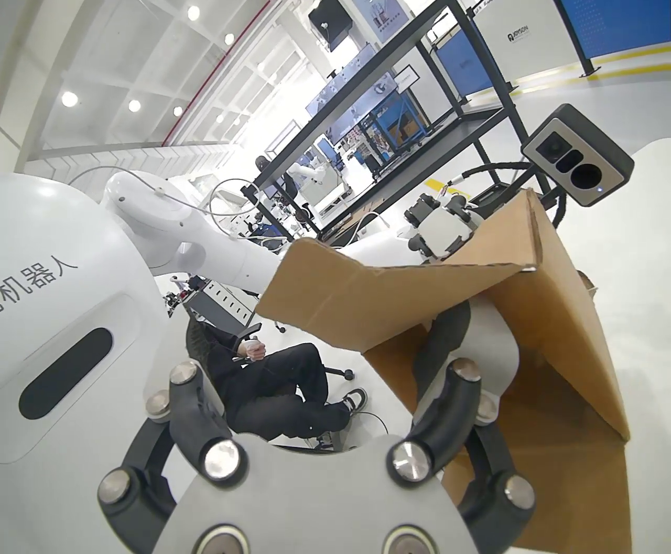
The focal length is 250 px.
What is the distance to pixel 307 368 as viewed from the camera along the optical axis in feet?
3.27

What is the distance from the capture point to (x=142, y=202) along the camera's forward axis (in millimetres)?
311

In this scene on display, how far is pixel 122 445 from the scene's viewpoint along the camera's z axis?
0.18 meters

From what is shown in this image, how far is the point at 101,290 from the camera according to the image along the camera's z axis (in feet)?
0.58

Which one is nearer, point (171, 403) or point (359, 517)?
point (359, 517)

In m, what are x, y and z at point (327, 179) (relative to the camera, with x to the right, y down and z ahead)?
(0.011, -0.898, 2.322)

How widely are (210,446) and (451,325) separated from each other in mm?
83

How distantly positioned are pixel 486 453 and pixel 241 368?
40.84 inches

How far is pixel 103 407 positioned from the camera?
0.564 feet

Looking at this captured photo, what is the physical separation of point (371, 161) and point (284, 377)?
273.9 cm

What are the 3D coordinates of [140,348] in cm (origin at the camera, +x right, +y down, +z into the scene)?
(-15.1, 5.8, 20.5)

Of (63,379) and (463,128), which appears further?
(463,128)

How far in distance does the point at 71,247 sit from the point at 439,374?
0.24 m

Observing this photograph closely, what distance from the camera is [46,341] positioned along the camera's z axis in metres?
0.14

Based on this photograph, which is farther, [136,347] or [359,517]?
[136,347]

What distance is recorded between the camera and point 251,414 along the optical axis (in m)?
0.88

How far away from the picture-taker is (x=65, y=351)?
14.9 cm

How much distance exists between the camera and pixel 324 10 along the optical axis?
8.172 ft

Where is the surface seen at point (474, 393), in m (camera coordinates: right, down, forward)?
(0.042, 0.033, 0.070)

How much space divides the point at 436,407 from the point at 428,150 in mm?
984

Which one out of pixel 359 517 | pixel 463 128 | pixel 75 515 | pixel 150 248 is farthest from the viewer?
pixel 463 128

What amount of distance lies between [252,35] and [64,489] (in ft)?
18.12

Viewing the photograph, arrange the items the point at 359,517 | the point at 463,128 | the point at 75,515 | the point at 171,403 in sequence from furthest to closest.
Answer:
the point at 463,128, the point at 75,515, the point at 171,403, the point at 359,517
